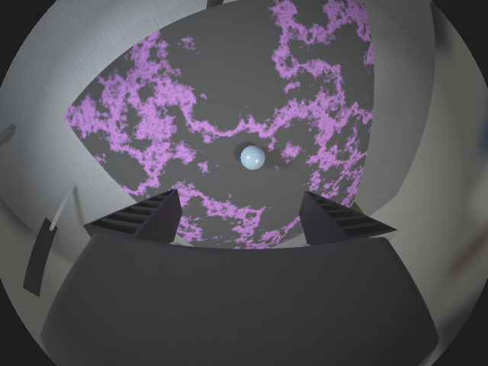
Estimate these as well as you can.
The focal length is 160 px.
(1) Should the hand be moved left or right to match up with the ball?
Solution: Right
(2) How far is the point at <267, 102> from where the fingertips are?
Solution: 30.1 centimeters
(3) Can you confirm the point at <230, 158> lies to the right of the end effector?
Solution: Nope
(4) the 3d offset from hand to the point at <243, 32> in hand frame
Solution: 0.3 centimeters right; 19.7 centimeters up; 24.6 centimeters forward
